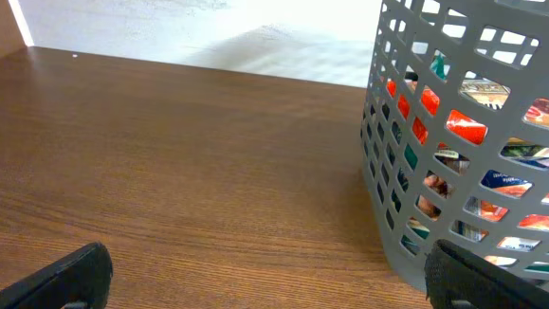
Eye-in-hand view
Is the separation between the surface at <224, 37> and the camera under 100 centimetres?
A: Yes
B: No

A

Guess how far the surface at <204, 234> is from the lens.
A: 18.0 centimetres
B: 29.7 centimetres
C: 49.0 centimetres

B

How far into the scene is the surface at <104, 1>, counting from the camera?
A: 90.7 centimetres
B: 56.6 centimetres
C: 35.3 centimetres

B

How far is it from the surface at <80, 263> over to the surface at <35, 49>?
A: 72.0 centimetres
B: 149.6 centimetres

A

